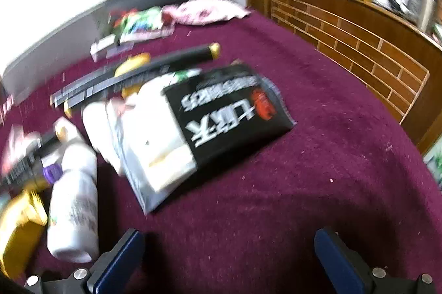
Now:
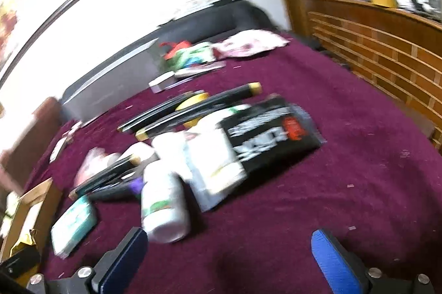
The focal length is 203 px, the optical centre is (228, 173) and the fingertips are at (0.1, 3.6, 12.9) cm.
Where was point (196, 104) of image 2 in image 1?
[139, 68]
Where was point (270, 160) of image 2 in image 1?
[233, 144]
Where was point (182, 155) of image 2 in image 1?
[113, 134]
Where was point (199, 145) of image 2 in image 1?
[135, 120]
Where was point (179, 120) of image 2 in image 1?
[116, 88]
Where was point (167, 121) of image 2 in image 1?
[102, 89]
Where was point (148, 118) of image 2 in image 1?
[81, 86]
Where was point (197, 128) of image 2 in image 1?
[135, 98]
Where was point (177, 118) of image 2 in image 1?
[114, 85]
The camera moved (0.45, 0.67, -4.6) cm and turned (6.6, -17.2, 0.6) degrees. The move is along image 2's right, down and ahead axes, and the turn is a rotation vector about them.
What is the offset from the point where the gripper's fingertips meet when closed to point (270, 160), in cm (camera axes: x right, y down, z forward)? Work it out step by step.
In image 1: (233, 144)
Lens distortion: small
Corrected for the turn = (233, 144) rotated by (-6.6, 17.2, -0.6) degrees = (296, 166)
Disparity in x = 296 − 270 = 26 px
Pixels from centre = 296 − 228 = 68 px
Depth = (focal length × move right − pixels from centre × move ahead) / disparity = (203 × 0.45 − 68 × (-4.6)) / 26 = (91.35 − (-312.8)) / 26 = 404.15 / 26 = 15.5 cm
Right of the camera = (x − centre x) × depth / focal length = (270 − 228) × 15.5 / 203 = 3.2 cm
Down from the camera = (y − centre y) × depth / focal length = (160 − 173) × 15.5 / 203 = -1.0 cm
Offset = (right, down, depth) − fingertips = (3.2, -1.0, 15.5) − (0.1, 3.6, 12.9) = (3.1, -4.6, 2.6) cm
Would closing now pinch that exact spot? no
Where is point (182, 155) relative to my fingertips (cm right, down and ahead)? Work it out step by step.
In image 1: (113, 134)
Lens distortion: too large to triangulate
Estimated depth ≈ 19.6 cm
Right of the camera = (x − centre x) × depth / focal length = (182 − 228) × 19.6 / 203 = -4.4 cm
Down from the camera = (y − centre y) × depth / focal length = (155 − 173) × 19.6 / 203 = -1.7 cm
Offset = (right, down, depth) − fingertips = (-4.4, -1.7, 19.6) − (0.1, 3.6, 12.9) = (-4.5, -5.3, 6.7) cm
Would closing now pinch that exact spot? no
